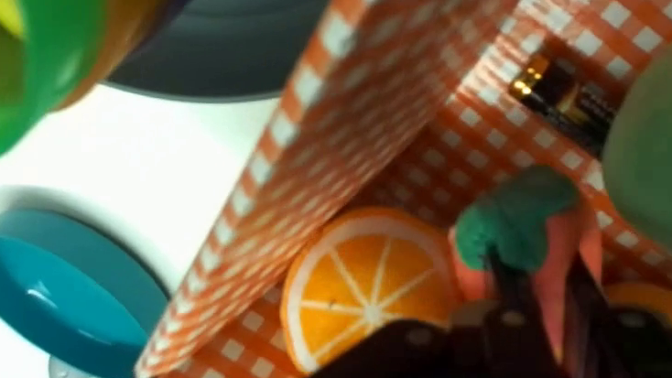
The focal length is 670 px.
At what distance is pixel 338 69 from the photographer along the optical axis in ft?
0.31

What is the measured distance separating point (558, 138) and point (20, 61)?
0.14 meters

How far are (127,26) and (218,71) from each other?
0.11m

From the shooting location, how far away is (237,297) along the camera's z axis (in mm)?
180

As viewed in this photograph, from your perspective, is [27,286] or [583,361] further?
[27,286]

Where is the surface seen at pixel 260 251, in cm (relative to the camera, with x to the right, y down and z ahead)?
(-1.7, 1.4, 15.4)

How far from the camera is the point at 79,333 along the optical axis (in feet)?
1.31

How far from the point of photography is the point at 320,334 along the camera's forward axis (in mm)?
176

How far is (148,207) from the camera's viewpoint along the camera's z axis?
0.31 metres

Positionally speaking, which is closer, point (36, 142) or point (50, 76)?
point (50, 76)

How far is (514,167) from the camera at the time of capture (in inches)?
8.06

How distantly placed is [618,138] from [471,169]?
0.06 metres

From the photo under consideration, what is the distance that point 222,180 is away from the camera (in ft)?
0.91

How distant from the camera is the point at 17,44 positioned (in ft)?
0.43

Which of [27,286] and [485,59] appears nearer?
[485,59]

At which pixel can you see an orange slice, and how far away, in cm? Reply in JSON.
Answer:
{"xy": [367, 289], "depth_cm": 17.3}

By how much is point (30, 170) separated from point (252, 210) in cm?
24.5

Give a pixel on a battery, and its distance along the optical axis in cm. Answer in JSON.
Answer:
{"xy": [564, 98], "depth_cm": 17.9}

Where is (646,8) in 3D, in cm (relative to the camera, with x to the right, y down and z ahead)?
(7.8, -4.5, 16.2)
